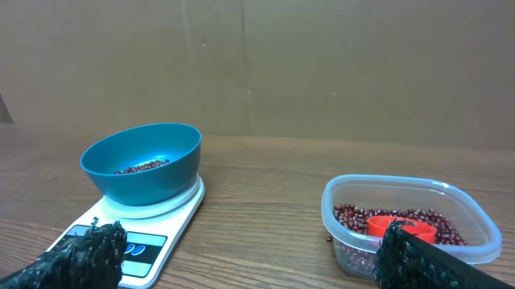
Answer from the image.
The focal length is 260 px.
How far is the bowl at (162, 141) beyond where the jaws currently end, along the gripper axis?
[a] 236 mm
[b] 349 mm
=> b
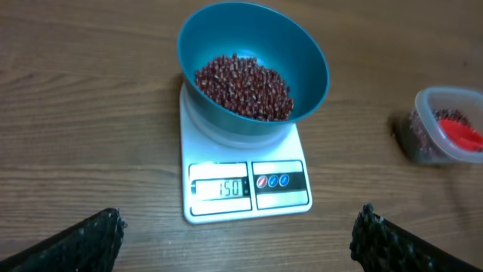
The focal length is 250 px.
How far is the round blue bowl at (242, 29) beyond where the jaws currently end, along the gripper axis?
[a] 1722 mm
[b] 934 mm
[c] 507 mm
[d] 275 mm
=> d
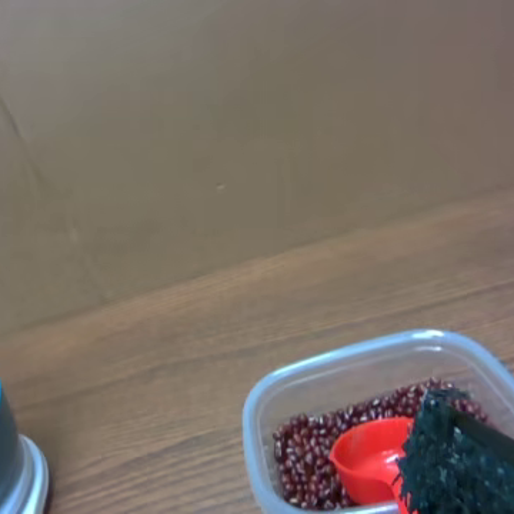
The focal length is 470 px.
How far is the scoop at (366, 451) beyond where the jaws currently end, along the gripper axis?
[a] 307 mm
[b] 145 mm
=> b
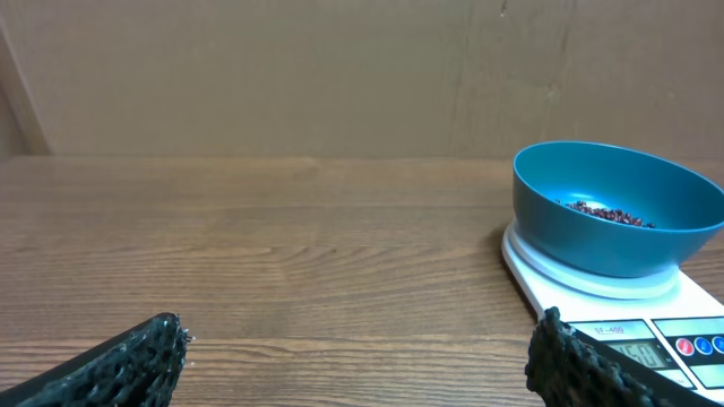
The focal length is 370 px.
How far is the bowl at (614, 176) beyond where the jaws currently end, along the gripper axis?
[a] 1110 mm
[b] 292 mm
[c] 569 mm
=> b
